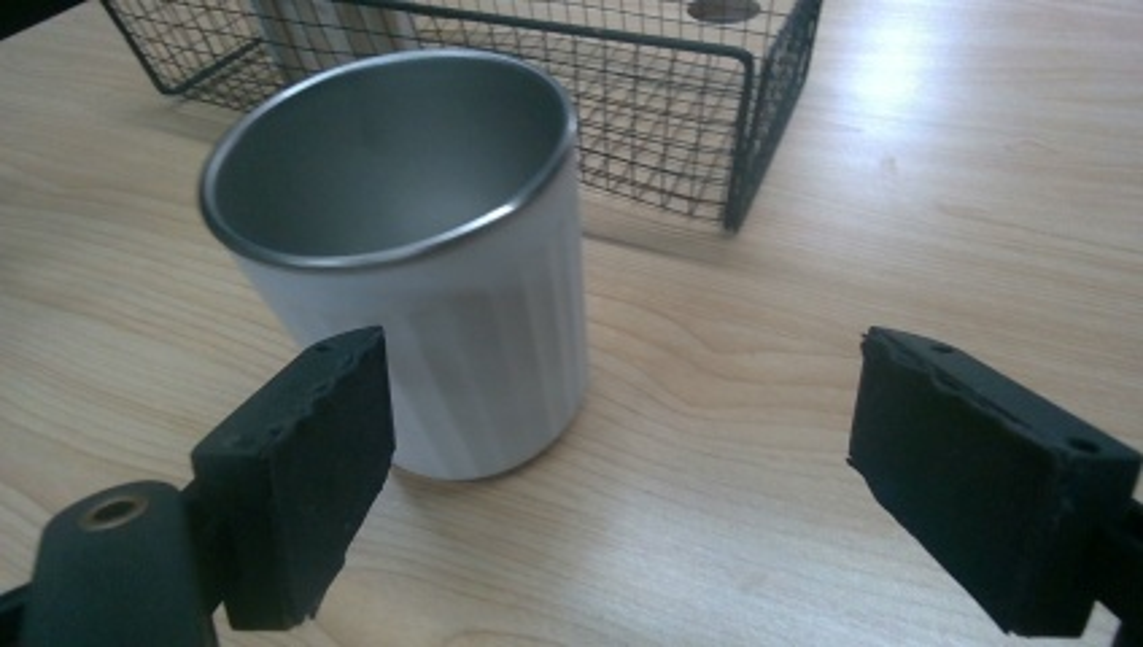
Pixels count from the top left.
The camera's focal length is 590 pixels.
How long is the mug in actual size in centimetres? Number only. 12
Is the breadth of the mug smaller than 5 cm? nope
Tell me how far into the scene the mug sits, measured from the camera. Report lengths in centimetres. Number only. 12
